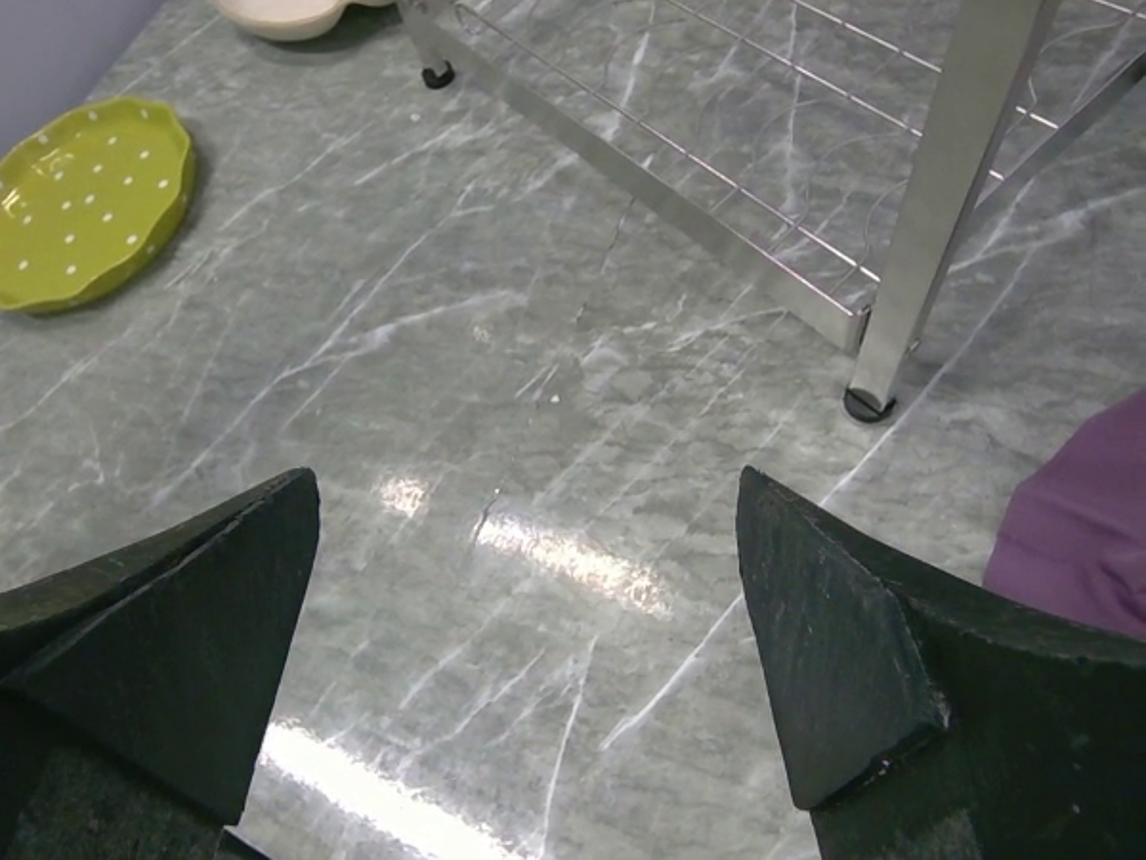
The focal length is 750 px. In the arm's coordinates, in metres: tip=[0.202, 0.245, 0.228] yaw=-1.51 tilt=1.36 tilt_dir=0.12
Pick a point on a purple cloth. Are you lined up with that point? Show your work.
Purple cloth: at (1066, 559)
Going straight down, the gripper lands at: (664, 656)
Offset right in the image ≈ 0.171 m
Offset up in the image ≈ 0.032 m
Image right, in the arm's axes = (cos(yaw), sin(yaw)) = (cos(-1.51), sin(-1.51)) = (0.061, -0.998)
Image up, in the arm's axes = (-sin(yaw), cos(yaw)) = (0.998, 0.061)
Move = offset right × image right + offset up × image up = 0.171 × (0.061, -0.998) + 0.032 × (0.998, 0.061) = (0.042, -0.169) m
New position = tip + move = (0.202, 0.245) + (0.042, -0.169) = (0.244, 0.076) m
Distance to move = √(0.042² + (-0.169)²) = 0.174 m
Lined up (within 0.02 m)? 0.174 ≥ 0.02, so no
